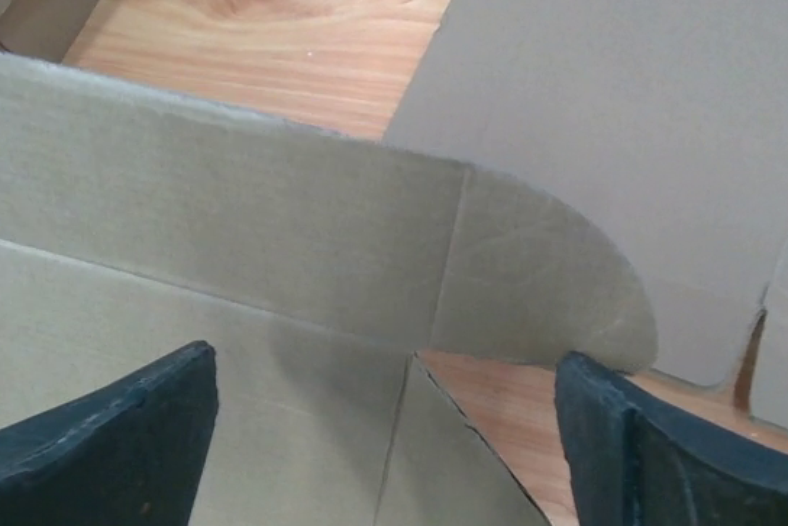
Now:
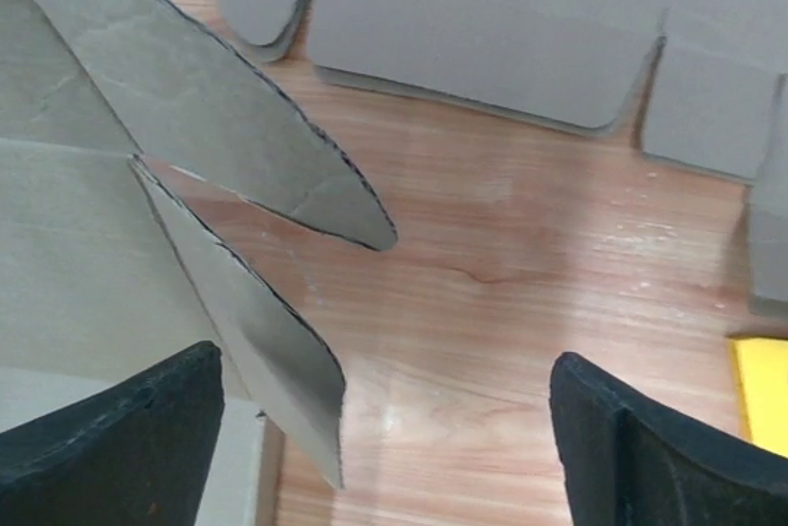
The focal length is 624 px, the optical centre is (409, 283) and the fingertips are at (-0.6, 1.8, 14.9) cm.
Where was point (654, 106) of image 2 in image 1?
[758, 372]
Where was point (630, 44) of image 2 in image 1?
[734, 312]
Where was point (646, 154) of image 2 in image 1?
[753, 417]
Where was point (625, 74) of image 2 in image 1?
[730, 339]
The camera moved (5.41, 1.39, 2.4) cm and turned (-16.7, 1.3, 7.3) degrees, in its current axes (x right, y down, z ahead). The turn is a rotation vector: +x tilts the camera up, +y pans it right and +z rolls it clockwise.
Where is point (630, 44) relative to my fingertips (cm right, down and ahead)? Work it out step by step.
Same point in image 1: (734, 312)
Lens distortion: small
With the camera's turn undone = (734, 312) rotated by (16.7, -1.3, -7.3) degrees = (718, 86)
Disparity in x = 718 - 630 = 88 px
Pixels from centre = 718 - 409 = 309 px
Depth = (focal length · move right - pixels from centre · move ahead) / disparity = (624 · 5.41 - 309 · 2.4) / 88 = (3375.84 - 741.6) / 88 = 2634.24 / 88 = 29.9 cm
Right of the camera = (x - centre x) · depth / focal length = (630 - 409) · 29.9 / 624 = 10.6 cm
Down from the camera = (y - centre y) · depth / focal length = (44 - 283) · 29.9 / 624 = -11.5 cm
Offset = (right, down, depth) - fingertips = (10.6, -11.5, 29.9) - (-0.6, 1.8, 14.9) = (11.2, -13.3, 15.0) cm
Between the fingers? no
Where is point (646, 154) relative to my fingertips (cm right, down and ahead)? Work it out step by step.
Same point in image 1: (753, 417)
Lens distortion: small
With the camera's turn undone = (753, 417) rotated by (16.7, -1.3, -7.3) degrees = (734, 190)
Disparity in x = 734 - 646 = 88 px
Pixels from centre = 734 - 409 = 325 px
Depth = (focal length · move right - pixels from centre · move ahead) / disparity = (624 · 5.41 - 325 · 2.4) / 88 = (3375.84 - 780) / 88 = 2595.84 / 88 = 29.5 cm
Right of the camera = (x - centre x) · depth / focal length = (646 - 409) · 29.5 / 624 = 11.2 cm
Down from the camera = (y - centre y) · depth / focal length = (154 - 283) · 29.5 / 624 = -6.1 cm
Offset = (right, down, depth) - fingertips = (11.2, -6.1, 29.5) - (-0.6, 1.8, 14.9) = (11.8, -7.9, 14.6) cm
Between the fingers? no
